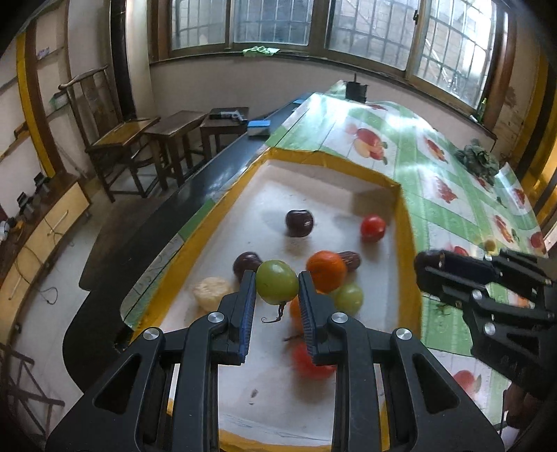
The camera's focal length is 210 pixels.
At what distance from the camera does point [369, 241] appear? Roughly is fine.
9 in

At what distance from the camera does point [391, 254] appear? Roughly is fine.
9 in

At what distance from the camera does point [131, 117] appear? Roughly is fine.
49 in

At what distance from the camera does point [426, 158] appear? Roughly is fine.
16 in

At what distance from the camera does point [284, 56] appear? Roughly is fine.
41 in

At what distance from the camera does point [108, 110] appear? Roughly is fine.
40 in

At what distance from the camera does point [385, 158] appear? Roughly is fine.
14 in

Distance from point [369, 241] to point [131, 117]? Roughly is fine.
72 in

